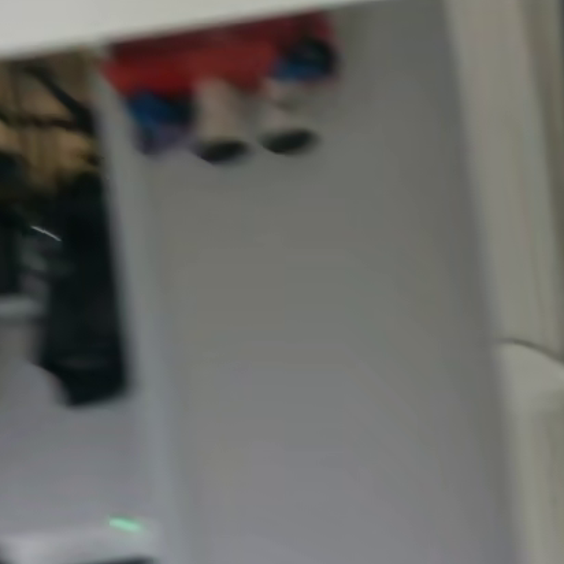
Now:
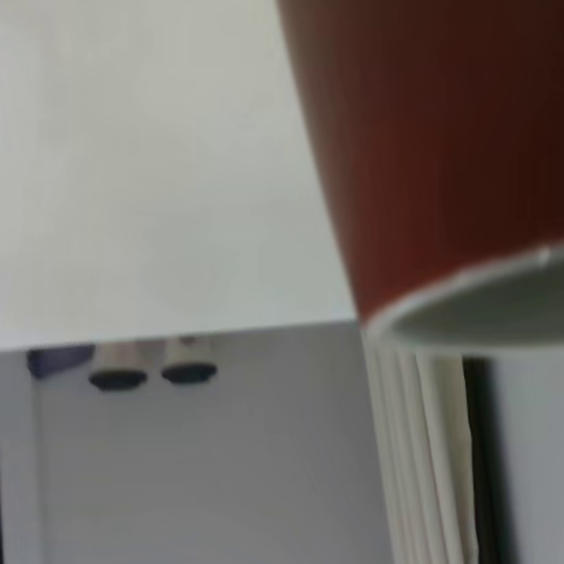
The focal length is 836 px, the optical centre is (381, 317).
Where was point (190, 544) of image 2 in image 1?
[301, 306]
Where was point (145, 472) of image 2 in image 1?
[255, 241]
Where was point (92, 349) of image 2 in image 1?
[194, 117]
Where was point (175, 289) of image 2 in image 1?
out of view
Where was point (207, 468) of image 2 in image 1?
[312, 236]
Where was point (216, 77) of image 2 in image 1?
out of view
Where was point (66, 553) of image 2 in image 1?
[188, 315]
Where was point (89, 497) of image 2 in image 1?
[205, 264]
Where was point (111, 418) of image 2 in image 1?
[219, 189]
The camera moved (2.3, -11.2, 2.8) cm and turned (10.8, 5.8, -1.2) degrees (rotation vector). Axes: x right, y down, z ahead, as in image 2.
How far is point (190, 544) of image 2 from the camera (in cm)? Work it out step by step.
In image 1: (301, 306)
Lens distortion: small
Corrected for the turn = (301, 306) rotated by (-10.8, -5.8, 1.2) degrees = (211, 464)
Parallax in y = 464 − 544 = -80 px
Pixels from centre = 464 − 317 = 147 px
Depth = (focal length × move down − pixels from centre × move ahead) / parallax = (836 × (-11.2) − 147 × 2.8) / (-80) = (-9363.2 − 411.6) / (-80) = -9774.8 / (-80) = 122.2 cm
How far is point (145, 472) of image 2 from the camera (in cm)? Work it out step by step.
In image 1: (255, 241)
Lens distortion: small
Corrected for the turn = (255, 241) rotated by (-10.8, -5.8, 1.2) degrees = (167, 396)
Parallax in y = 396 − 472 = -76 px
Pixels from centre = 396 − 317 = 79 px
Depth = (focal length × move down − pixels from centre × move ahead) / parallax = (836 × (-11.2) − 79 × 2.8) / (-76) = (-9363.2 − 221.2) / (-76) = -9584.4 / (-76) = 126.1 cm
